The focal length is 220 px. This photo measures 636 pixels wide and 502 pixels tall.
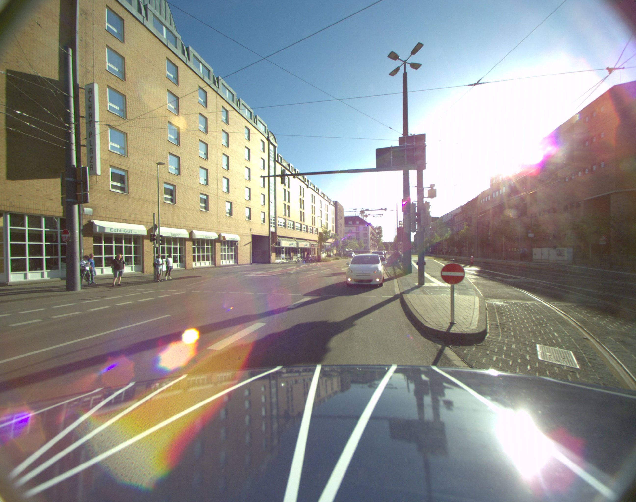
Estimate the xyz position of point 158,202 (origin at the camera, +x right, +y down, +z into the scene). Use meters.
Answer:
(-12.33, -3.88, 17.11)

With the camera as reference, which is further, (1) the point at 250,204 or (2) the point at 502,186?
(2) the point at 502,186

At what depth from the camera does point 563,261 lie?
18.5m

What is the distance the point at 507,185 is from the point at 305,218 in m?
47.5

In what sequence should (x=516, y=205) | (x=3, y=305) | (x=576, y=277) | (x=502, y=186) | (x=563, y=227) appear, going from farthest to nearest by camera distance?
(x=502, y=186)
(x=516, y=205)
(x=563, y=227)
(x=576, y=277)
(x=3, y=305)

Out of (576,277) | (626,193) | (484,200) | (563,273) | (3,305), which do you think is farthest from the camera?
(484,200)

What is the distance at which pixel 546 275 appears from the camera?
13617mm

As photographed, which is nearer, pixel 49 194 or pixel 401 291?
pixel 401 291

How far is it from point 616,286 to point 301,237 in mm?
42852

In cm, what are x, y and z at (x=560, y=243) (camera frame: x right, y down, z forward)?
(3857, -157, 3574)

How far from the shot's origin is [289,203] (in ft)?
141

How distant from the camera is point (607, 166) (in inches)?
1099

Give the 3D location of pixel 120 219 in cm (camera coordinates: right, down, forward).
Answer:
(-1428, -248, 1605)

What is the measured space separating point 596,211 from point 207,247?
168ft

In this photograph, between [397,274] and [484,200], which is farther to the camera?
[484,200]

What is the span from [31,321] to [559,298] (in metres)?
16.2

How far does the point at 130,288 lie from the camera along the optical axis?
1250 centimetres

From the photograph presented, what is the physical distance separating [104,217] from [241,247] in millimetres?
14762

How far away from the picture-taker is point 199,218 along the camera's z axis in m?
22.8

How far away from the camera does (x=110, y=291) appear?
1159 cm

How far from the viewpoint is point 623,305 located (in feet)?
21.2

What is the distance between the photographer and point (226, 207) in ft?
86.7

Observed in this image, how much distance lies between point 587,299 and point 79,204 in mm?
21092
